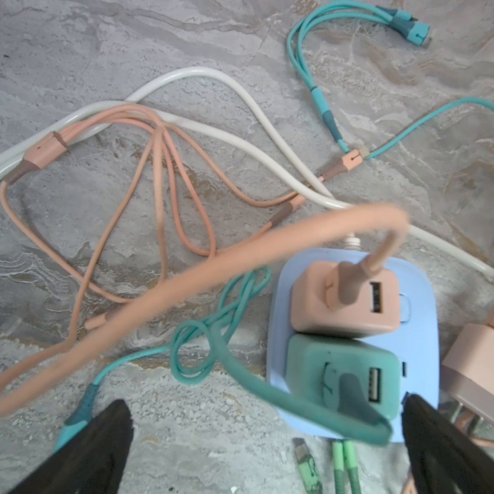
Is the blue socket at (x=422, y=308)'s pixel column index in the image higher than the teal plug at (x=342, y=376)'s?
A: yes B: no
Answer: A
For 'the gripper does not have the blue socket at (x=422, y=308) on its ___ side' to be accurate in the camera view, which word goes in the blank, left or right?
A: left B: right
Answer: A
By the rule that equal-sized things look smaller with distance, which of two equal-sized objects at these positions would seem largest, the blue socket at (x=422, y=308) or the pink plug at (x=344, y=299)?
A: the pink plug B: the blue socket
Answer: A
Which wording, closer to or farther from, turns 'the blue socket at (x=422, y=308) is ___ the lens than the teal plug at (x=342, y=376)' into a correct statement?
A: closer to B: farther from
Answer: B
